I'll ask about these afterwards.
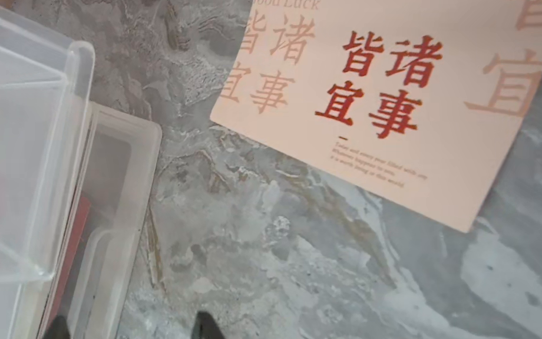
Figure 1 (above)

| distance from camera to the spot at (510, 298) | 18.4 centimetres |
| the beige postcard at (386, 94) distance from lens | 21.4 centimetres |
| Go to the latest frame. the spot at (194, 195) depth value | 27.1 centimetres |
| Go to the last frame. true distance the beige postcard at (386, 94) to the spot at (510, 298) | 8.5 centimetres |
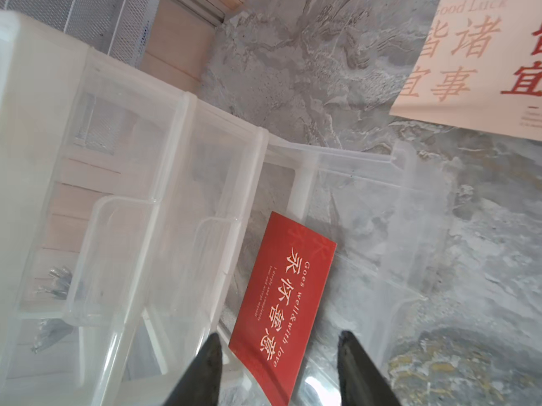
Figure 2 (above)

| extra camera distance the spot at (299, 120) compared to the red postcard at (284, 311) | 5.4 centimetres |
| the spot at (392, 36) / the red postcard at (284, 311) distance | 25.2 centimetres |
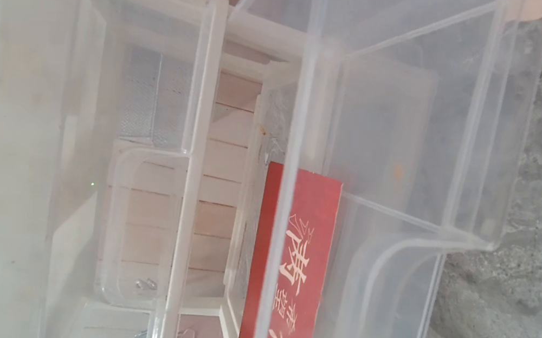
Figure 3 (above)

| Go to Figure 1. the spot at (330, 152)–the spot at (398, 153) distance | 3.0 centimetres |
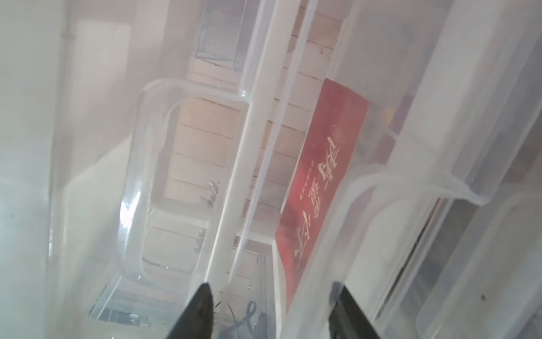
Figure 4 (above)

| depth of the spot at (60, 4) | 8.1 centimetres |
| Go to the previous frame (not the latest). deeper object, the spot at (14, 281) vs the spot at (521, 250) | the spot at (14, 281) |
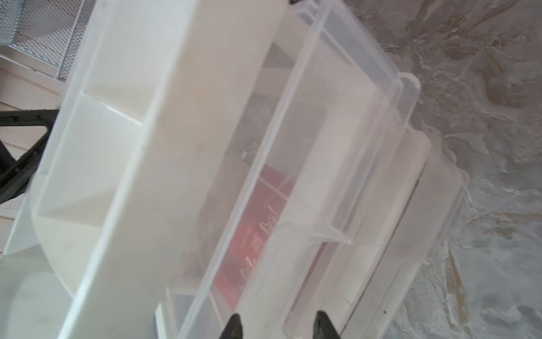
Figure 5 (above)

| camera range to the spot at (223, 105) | 9.0 centimetres |
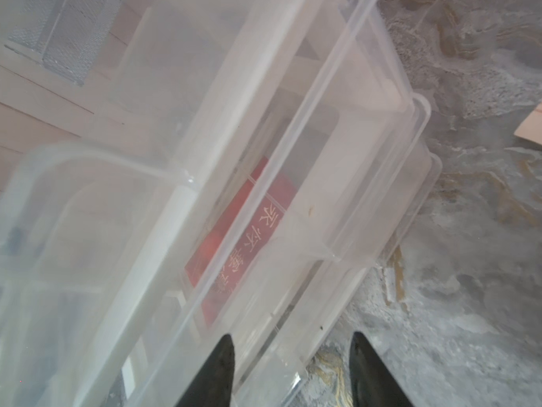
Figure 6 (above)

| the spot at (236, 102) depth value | 7.7 centimetres |
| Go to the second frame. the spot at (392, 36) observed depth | 23.4 centimetres |
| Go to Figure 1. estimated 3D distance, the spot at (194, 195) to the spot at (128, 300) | 9.4 centimetres |
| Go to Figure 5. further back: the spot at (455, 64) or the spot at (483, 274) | the spot at (455, 64) |
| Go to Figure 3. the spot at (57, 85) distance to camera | 17.9 centimetres |
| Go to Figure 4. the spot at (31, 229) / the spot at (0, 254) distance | 1.8 centimetres |
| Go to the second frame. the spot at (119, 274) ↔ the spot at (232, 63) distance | 43.8 centimetres |
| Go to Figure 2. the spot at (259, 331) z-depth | 28.5 centimetres |
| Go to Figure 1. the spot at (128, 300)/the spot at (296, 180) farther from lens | the spot at (128, 300) |
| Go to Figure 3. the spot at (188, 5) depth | 20.0 centimetres |
